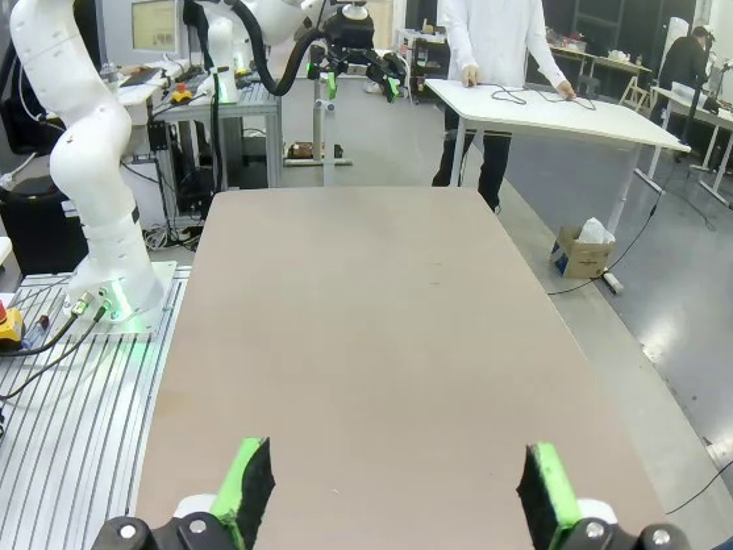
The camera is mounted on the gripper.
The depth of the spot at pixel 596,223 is 243 cm.
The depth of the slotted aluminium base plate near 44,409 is 67 cm.
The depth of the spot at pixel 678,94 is 339 cm.
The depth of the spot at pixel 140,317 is 87 cm.
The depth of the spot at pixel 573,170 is 379 cm.
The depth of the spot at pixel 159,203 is 250 cm.
